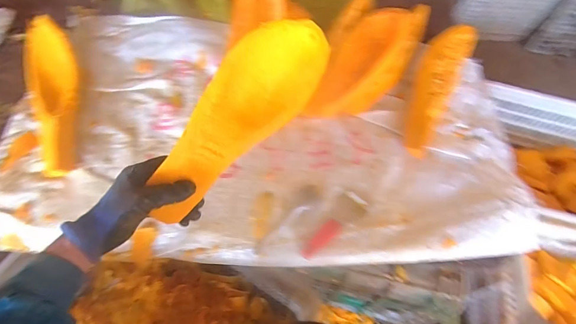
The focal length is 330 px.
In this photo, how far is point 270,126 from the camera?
0.468 m

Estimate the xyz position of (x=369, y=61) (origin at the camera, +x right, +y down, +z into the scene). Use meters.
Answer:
(0.172, -0.212, 0.698)

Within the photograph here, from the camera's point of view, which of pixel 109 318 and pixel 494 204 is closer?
pixel 494 204

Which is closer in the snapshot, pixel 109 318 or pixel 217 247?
pixel 217 247

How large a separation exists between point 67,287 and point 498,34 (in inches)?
68.28

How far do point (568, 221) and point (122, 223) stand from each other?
0.883m

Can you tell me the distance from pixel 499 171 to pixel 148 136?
69.8 centimetres

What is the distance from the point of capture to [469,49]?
76.9 centimetres

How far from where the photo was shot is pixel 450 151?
67.9cm

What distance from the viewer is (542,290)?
734mm

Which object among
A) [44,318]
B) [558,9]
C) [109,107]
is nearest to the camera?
[44,318]

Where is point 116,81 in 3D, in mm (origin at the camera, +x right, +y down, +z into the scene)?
(-369, -174, 709)

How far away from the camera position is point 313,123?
0.657 meters

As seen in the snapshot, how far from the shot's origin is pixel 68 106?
657 mm

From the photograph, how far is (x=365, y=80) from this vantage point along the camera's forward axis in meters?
0.686

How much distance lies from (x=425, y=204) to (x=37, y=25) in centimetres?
87.3

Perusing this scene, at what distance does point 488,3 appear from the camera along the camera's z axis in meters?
1.283

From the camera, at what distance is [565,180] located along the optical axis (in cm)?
96.2

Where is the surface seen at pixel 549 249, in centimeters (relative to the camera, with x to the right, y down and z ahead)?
(62.2, 20.9, 78.5)

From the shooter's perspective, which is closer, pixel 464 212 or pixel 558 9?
pixel 464 212

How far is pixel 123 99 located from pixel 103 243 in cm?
41.0

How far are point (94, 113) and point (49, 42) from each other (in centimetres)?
18.1

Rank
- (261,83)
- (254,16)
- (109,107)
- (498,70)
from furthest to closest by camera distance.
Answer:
(498,70), (254,16), (109,107), (261,83)
